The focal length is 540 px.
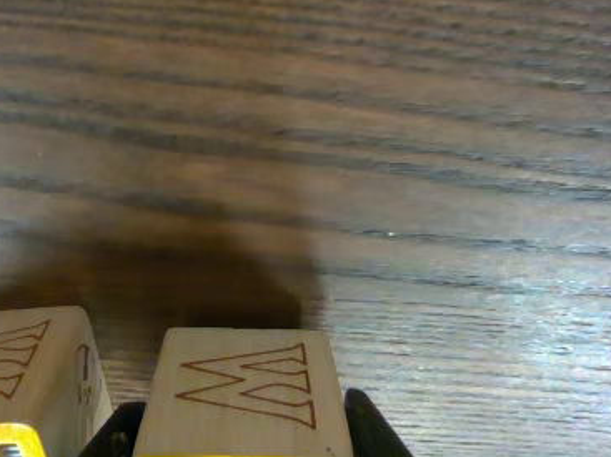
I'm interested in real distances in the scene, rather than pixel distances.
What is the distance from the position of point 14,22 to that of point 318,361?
2.87 inches

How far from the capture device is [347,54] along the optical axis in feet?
0.281

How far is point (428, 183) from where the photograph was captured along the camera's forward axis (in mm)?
96

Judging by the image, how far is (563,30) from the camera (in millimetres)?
88

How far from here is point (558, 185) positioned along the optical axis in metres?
0.099

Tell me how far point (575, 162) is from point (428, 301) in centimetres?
3.4

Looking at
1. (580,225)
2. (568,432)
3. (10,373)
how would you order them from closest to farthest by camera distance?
(10,373)
(580,225)
(568,432)

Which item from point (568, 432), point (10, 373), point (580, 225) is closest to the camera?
point (10, 373)

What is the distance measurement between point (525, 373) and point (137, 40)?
98mm

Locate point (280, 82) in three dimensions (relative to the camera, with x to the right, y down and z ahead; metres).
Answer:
(-0.004, -0.023, 0.086)

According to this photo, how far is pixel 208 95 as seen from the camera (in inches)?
3.37

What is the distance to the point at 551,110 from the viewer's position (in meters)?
0.093

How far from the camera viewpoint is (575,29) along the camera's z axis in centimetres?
8.8

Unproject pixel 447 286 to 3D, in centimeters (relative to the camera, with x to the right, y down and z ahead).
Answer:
(2.6, 1.1, 10.5)

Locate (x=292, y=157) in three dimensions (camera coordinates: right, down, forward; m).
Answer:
(-0.003, -0.012, 0.091)

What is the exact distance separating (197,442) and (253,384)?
0.050 ft

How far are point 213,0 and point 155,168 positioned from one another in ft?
0.092

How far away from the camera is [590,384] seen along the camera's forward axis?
11.8cm

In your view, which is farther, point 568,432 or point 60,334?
point 568,432

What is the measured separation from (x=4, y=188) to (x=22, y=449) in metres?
0.043

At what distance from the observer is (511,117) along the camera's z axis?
0.305 feet

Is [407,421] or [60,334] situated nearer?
[60,334]
